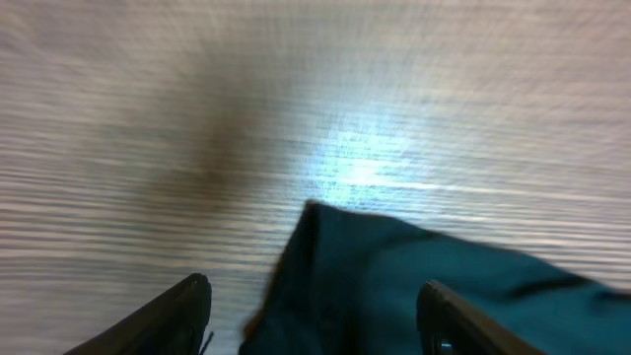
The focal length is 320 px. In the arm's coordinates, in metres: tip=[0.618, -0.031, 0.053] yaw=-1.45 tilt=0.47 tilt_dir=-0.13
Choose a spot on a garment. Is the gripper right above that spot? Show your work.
Garment: pixel (360, 260)
Going straight down, the gripper lands at: (300, 251)
Gap right in the picture ≈ 0.029 m
Gap up in the picture ≈ -0.004 m
Picture right, in the arm's axes = (cos(yaw), sin(yaw)) = (cos(-1.45), sin(-1.45)) = (0.121, -0.993)
Picture up, in the arm's axes = (-sin(yaw), cos(yaw)) = (0.993, 0.121)
Move = gap right × picture right + gap up × picture up = 0.029 × (0.121, -0.993) + (-0.004) × (0.993, 0.121) = (0.000, -0.029) m
New position = tip + move = (0.618, -0.031) + (0.000, -0.029) = (0.618, -0.060) m
Length of the move = √(0.000² + (-0.029)²) = 0.029 m
Lined up (within 0.02 m)? 0.029 ≥ 0.02, so no
